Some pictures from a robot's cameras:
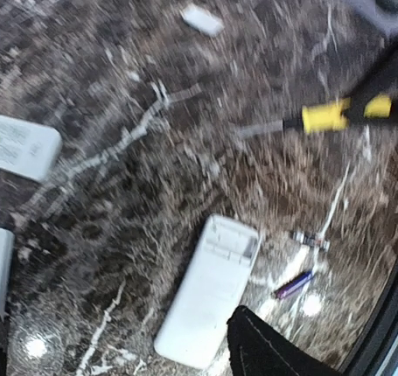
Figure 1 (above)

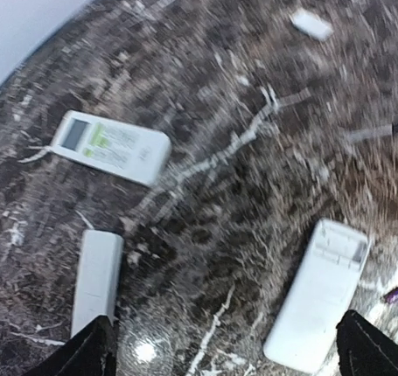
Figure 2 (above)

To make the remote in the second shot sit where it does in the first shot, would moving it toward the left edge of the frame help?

Yes

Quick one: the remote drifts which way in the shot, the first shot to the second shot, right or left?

Right

